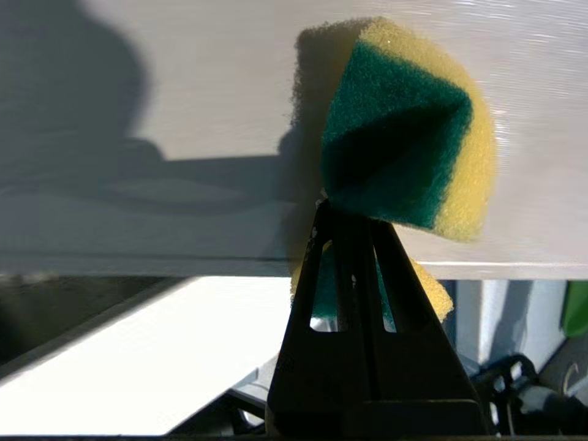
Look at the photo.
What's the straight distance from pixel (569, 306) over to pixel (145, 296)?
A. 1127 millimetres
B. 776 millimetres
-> B
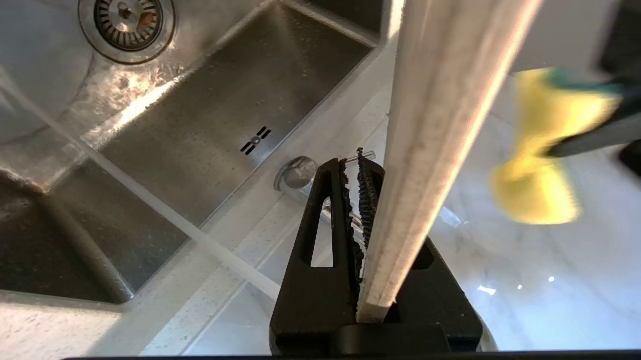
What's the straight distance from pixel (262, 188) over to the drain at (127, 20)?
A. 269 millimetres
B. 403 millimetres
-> A
